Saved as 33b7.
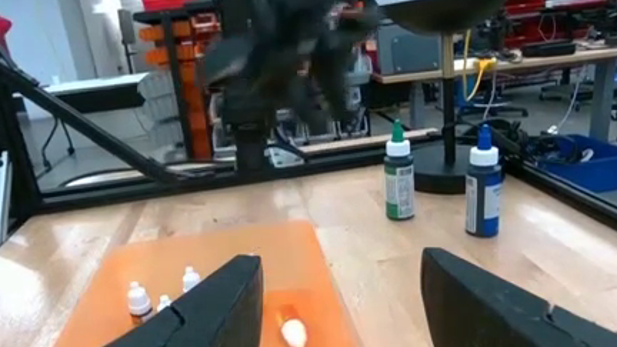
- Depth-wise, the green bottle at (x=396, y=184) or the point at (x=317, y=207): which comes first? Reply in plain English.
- The green bottle at (x=396, y=184) is closer.
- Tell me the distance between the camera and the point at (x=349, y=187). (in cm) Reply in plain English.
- It's 69.7 cm away.
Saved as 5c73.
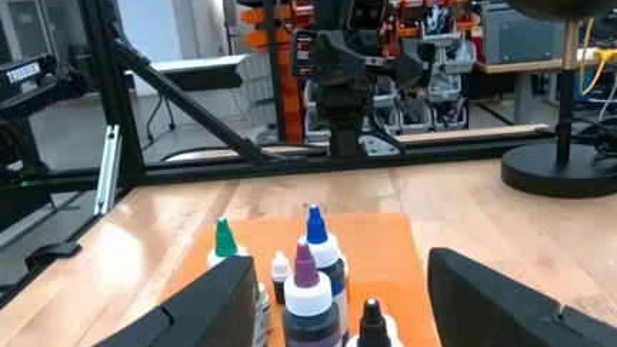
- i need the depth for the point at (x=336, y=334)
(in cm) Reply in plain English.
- I'd estimate 26.7 cm.
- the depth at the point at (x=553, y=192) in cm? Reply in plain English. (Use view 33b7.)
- 59.0 cm, roughly.
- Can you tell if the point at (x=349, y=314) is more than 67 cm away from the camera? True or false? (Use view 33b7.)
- false
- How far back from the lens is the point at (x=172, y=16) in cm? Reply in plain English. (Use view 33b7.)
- Close to 250.8 cm.
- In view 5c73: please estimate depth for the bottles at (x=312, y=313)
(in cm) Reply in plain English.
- Its depth is about 25.7 cm.
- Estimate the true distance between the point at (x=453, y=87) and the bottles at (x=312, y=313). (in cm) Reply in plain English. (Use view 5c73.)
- Close to 221.4 cm.
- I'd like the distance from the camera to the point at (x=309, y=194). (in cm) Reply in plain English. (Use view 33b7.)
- Its depth is about 68.4 cm.
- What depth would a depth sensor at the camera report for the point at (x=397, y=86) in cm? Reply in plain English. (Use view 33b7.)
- Somewhere near 253.2 cm.
